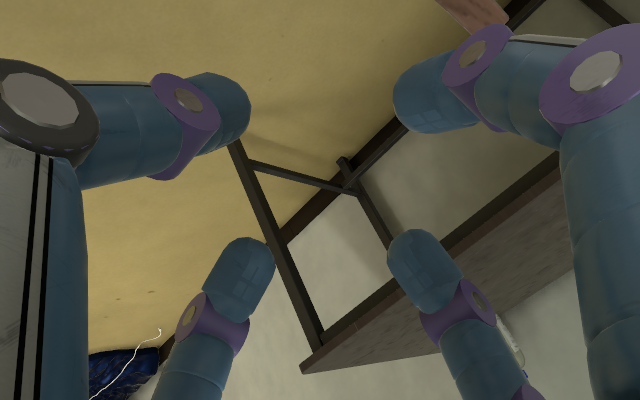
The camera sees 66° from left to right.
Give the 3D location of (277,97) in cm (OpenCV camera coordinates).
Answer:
(-11.7, -28.3, 135.4)

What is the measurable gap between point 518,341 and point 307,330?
2.027 feet

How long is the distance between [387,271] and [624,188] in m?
1.536

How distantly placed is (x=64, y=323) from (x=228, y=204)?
161.6 cm

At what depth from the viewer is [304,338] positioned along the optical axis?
176.2 centimetres

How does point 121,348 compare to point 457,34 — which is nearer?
point 457,34

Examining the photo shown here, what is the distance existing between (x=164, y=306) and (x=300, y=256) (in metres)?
0.649

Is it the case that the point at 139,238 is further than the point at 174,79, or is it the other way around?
the point at 139,238

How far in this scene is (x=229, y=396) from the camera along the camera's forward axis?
1.976 m

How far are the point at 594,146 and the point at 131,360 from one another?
2419 mm

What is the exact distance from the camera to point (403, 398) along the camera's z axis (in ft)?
4.821

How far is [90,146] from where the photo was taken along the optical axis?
0.087 m

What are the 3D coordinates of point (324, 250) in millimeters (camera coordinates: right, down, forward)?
(16, 182, 1764)

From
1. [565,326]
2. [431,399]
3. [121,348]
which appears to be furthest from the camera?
[121,348]

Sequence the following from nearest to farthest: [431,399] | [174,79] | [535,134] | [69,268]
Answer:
[69,268] → [535,134] → [174,79] → [431,399]

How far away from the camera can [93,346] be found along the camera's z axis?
206.1 cm

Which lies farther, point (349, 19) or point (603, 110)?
point (349, 19)

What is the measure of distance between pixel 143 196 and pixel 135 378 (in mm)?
1213

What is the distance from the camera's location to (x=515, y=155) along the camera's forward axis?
1.359 meters

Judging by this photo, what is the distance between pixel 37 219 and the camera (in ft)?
0.224

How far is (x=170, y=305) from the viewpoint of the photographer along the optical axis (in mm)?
2051

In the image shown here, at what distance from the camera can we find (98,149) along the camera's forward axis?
9.3 cm

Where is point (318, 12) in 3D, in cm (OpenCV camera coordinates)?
(-0.4, -45.3, 118.6)
